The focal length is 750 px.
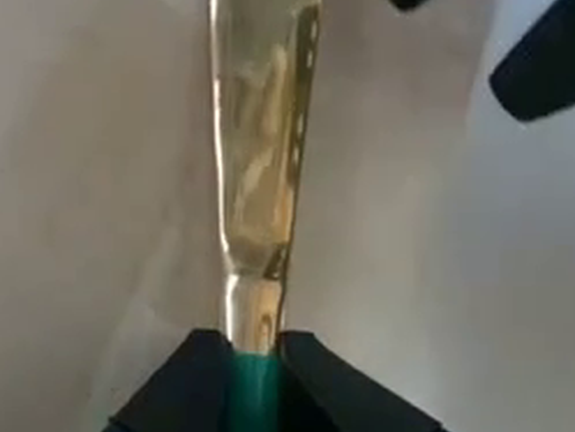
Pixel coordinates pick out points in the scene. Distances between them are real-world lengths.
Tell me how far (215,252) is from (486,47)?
0.259 ft

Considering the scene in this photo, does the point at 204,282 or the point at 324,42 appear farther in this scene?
the point at 324,42

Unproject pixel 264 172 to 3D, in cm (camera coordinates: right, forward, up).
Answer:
(-0.4, 10.8, 0.6)

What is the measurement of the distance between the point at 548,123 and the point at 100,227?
0.099m

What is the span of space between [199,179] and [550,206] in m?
0.078

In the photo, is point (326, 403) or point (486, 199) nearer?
point (326, 403)

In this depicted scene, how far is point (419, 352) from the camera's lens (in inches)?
4.88

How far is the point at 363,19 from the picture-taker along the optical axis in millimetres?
137

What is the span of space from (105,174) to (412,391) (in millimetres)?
59

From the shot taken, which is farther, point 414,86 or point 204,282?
point 414,86

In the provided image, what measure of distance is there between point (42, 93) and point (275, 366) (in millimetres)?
48

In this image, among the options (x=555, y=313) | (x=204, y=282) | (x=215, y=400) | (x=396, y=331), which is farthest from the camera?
(x=555, y=313)

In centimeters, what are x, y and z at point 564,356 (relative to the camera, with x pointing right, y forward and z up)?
(4.9, 14.4, -2.5)

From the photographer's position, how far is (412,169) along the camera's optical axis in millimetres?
134

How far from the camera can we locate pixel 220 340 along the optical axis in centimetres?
9.9

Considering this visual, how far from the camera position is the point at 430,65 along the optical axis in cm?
14.3

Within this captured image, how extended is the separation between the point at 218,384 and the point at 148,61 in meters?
0.049

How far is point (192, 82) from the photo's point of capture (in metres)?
0.110

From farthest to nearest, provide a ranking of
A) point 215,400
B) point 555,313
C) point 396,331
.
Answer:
point 555,313 → point 396,331 → point 215,400

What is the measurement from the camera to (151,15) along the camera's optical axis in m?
0.110

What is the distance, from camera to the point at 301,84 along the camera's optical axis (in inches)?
4.50

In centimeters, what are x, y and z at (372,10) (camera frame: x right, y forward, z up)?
(1.4, 13.8, 3.6)

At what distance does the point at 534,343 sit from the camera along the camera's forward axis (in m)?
0.140
